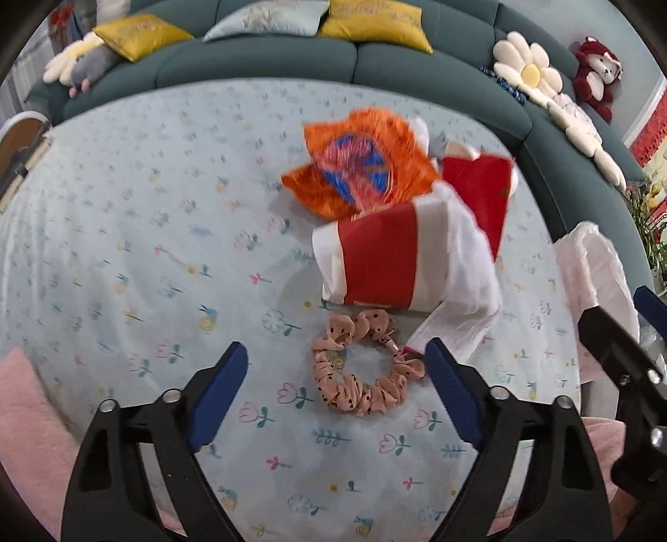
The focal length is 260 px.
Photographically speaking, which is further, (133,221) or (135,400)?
(133,221)

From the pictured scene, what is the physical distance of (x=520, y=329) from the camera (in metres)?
0.197

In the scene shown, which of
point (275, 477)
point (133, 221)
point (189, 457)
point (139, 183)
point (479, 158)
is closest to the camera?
point (189, 457)

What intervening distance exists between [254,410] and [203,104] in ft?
1.357

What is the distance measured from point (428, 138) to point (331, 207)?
0.501 ft

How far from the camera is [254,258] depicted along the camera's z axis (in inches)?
7.79

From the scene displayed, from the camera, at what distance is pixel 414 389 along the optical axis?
0.167m

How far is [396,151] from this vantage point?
19.6cm

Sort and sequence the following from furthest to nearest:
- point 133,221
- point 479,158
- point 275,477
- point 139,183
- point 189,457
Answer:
point 139,183, point 133,221, point 479,158, point 275,477, point 189,457

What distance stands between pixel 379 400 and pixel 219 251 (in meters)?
0.165

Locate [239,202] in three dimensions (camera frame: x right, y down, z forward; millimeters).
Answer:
(-87, -63, 221)

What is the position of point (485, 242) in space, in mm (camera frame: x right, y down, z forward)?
(104, -19, 155)

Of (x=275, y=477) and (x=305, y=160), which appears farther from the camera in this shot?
(x=305, y=160)

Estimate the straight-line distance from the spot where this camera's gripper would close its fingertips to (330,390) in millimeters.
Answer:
43

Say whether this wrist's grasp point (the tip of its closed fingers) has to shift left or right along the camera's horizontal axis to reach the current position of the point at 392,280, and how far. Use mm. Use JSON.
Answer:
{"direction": "right", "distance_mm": 39}

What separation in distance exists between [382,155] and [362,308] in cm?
12.5

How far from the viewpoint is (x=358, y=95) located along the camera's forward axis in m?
0.348

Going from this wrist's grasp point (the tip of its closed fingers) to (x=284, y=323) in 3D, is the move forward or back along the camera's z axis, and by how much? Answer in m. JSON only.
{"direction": "forward", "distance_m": 0.047}

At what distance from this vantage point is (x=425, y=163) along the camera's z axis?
0.190 metres

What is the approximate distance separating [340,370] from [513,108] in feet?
3.474

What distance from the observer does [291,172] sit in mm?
209

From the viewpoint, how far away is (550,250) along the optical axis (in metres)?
0.253

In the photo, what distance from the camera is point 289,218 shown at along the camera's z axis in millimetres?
219

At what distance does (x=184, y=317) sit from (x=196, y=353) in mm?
30

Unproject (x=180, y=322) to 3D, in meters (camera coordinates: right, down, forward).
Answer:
(-0.116, 0.039, 0.165)

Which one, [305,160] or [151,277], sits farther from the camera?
[305,160]

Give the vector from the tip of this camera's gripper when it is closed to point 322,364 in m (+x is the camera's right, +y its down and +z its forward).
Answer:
(-0.007, 0.025, 0.027)
